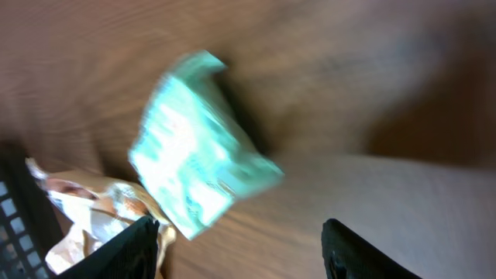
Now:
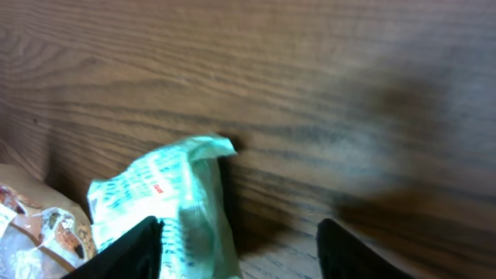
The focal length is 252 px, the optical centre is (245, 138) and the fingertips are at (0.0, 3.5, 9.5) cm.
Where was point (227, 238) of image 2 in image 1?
[242, 139]
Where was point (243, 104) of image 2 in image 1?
[218, 24]
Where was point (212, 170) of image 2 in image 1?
[210, 87]
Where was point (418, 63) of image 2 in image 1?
out of view
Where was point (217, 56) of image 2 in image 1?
out of view
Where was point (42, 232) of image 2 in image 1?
[114, 207]
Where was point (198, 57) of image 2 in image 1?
[165, 5]
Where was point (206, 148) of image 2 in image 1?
[198, 70]
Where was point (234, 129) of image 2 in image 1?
[218, 49]
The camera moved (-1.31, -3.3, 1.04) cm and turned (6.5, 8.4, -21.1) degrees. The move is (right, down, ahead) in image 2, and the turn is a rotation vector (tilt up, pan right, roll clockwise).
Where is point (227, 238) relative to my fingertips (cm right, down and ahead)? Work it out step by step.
Same point in image 1: (242, 139)
Lens distortion: small
With the camera's turn undone = (242, 139) rotated by (-6.5, -8.4, 21.1) degrees = (200, 159)
Shift in y = 159 − 238 = -79 px
Pixels from centre = 159 − 138 = 21 px
Depth = (focal length × move down − pixels from centre × move ahead) / shift = (252 × (-3.3) − 21 × 1.04) / (-79) = (-831.6 − 21.84) / (-79) = -853.44 / (-79) = 10.8 cm
Right of the camera = (x − centre x) × depth / focal length = (227 − 245) × 10.8 / 252 = -0.8 cm
Down from the camera = (y − centre y) × depth / focal length = (238 − 138) × 10.8 / 252 = 4.3 cm
From the fingertips = (right, down, depth) − fingertips = (-0.8, 4.3, 10.8) − (0.0, 3.5, 9.5) = (-0.8, 0.8, 1.3) cm
Between the fingers? maybe
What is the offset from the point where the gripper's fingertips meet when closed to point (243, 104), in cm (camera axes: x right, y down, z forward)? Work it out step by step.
Same point in image 1: (218, 24)
Lens distortion: small
With the camera's turn undone = (218, 24) rotated by (-6.5, -8.4, 21.1) degrees = (220, 46)
Shift in y = 46 − 104 = -58 px
Pixels from centre = 46 − 138 = -92 px
Depth = (focal length × move down − pixels from centre × move ahead) / shift = (252 × (-3.3) − (-92) × 1.04) / (-58) = (-831.6 − (-95.68)) / (-58) = -735.92 / (-58) = 12.7 cm
Right of the camera = (x − centre x) × depth / focal length = (243 − 245) × 12.7 / 252 = -0.1 cm
Down from the camera = (y − centre y) × depth / focal length = (104 − 138) × 12.7 / 252 = -1.7 cm
From the fingertips = (right, down, depth) − fingertips = (-0.1, -1.7, 12.7) − (0.0, 3.5, 9.5) = (-0.1, -5.2, 3.2) cm
Between the fingers? no
